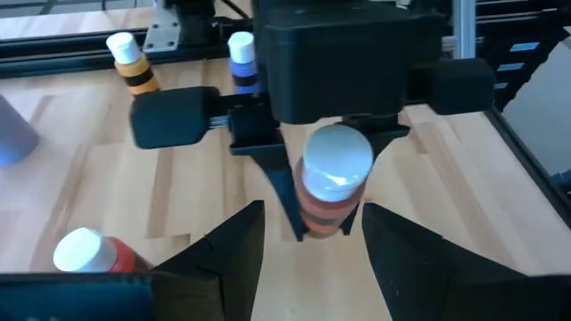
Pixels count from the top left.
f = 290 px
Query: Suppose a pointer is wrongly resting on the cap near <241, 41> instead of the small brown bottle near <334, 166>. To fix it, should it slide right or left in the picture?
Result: right
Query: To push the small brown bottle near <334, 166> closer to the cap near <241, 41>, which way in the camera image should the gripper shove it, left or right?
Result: left
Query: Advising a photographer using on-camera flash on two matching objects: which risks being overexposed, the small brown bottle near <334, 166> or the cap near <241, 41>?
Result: the small brown bottle
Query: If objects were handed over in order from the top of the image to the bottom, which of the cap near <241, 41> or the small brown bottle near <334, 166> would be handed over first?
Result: the cap
